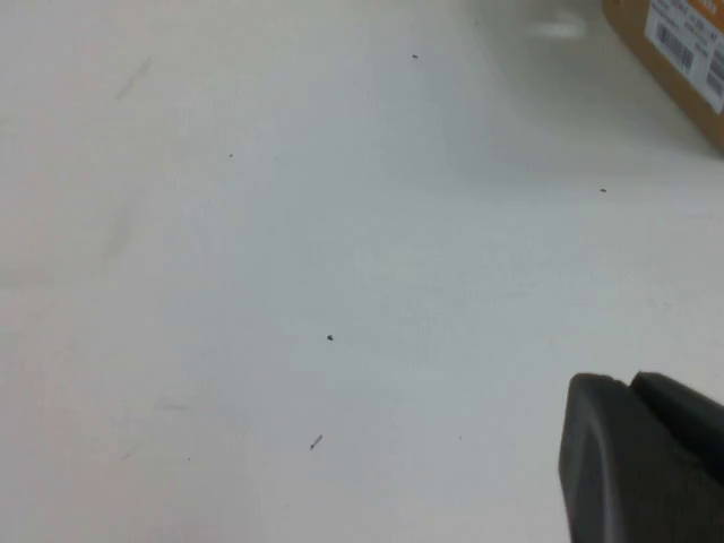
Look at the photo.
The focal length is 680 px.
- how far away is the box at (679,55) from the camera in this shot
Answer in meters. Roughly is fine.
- It's about 0.40 meters away.
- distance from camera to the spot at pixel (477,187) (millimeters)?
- It's 362 millimeters away.
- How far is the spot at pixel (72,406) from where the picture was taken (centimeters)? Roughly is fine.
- Close to 27 centimeters.
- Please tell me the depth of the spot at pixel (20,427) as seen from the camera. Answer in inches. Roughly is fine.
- 10 inches or so.
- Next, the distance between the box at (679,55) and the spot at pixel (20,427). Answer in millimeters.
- Estimated: 389 millimeters.
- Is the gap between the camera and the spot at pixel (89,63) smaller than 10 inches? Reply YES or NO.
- NO.
